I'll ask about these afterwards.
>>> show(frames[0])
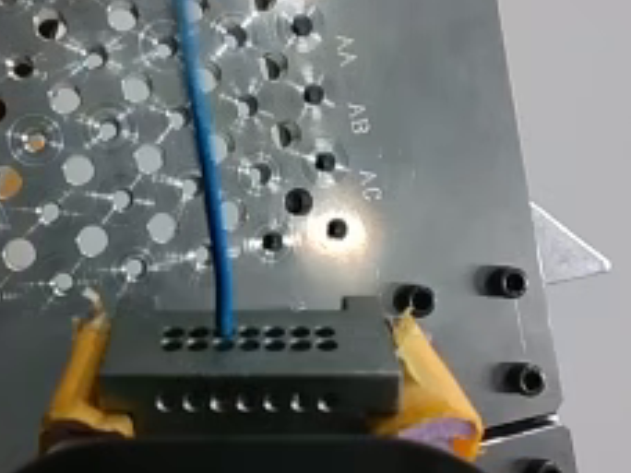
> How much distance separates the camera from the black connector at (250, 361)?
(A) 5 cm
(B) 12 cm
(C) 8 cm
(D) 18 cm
B
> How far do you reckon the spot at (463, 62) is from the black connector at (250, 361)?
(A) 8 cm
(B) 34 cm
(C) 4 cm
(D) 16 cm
D
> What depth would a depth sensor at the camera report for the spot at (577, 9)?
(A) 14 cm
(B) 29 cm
B
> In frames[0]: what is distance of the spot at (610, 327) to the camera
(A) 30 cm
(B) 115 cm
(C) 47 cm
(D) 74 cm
A
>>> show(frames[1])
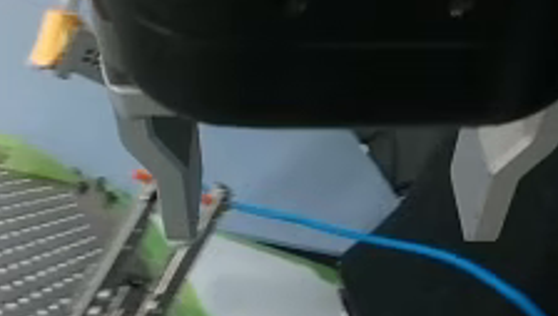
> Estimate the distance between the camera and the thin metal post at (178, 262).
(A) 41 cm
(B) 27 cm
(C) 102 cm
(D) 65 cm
B
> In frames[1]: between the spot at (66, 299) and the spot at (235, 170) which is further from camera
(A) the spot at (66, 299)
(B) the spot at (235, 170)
B
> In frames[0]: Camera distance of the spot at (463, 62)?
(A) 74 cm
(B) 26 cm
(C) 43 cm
B
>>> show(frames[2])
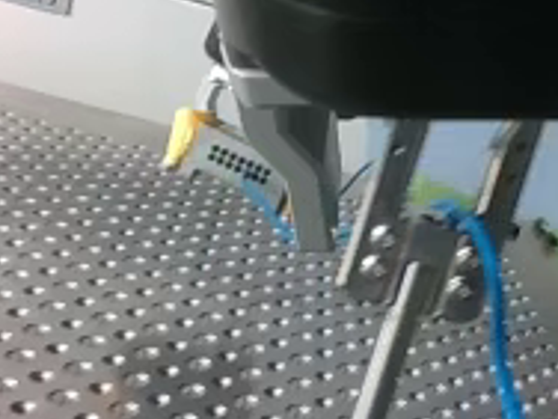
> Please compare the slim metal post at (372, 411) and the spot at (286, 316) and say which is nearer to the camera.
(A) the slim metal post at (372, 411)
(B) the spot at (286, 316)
A
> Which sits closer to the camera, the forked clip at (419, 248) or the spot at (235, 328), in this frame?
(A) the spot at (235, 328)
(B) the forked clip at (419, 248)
B
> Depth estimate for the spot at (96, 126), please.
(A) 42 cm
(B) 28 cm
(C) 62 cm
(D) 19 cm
C
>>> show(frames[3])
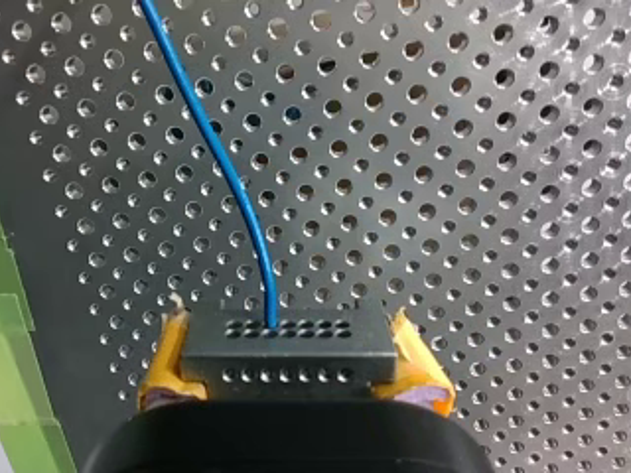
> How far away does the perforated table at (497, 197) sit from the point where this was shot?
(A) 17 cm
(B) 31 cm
B
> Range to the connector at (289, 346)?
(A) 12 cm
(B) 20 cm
A
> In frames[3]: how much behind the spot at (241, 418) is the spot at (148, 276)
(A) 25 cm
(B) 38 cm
A
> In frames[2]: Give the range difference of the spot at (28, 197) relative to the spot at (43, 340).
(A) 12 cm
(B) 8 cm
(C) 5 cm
A
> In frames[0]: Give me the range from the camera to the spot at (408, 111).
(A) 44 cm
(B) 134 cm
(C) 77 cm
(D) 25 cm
D
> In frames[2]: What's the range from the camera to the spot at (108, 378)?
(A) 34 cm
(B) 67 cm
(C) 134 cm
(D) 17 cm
A
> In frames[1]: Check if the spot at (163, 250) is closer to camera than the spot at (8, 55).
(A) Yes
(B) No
A
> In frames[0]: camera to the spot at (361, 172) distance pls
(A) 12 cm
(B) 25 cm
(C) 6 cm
B
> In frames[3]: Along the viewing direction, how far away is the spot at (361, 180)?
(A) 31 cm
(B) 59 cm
A
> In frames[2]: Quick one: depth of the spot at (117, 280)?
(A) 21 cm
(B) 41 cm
B
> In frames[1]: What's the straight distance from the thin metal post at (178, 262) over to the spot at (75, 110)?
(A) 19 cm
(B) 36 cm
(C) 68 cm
C
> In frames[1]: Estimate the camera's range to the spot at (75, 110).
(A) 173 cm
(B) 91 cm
B
